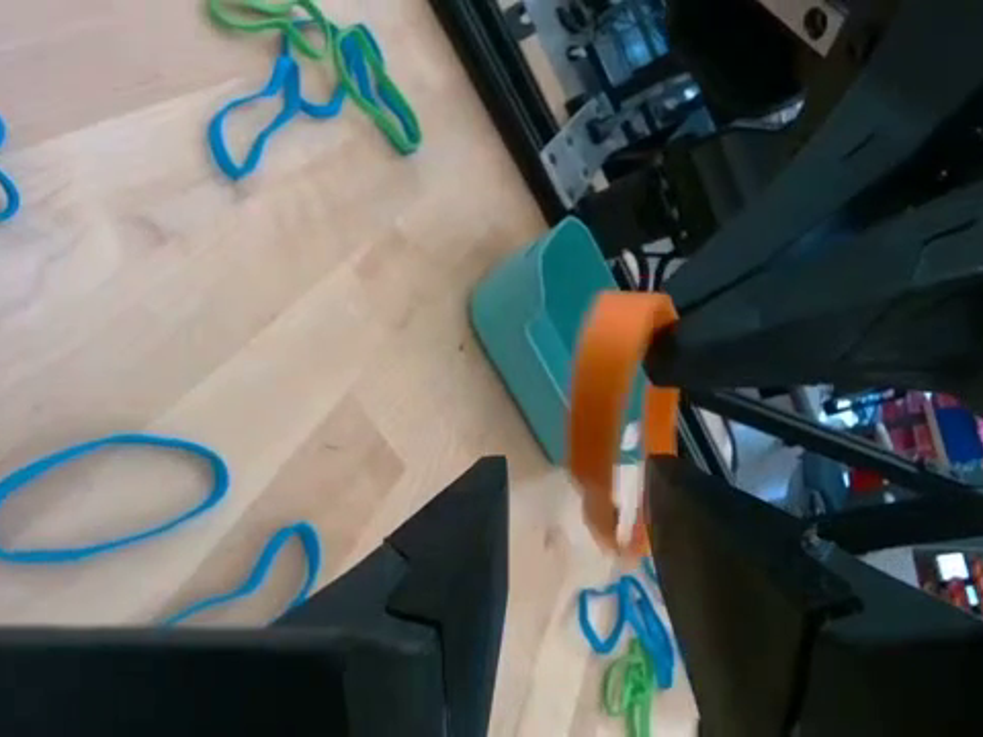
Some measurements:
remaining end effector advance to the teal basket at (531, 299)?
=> 10.6 in.
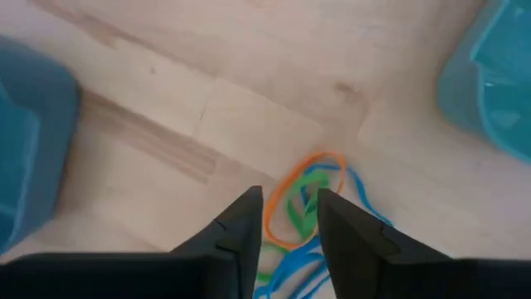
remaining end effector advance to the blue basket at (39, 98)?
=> 2.2 in.
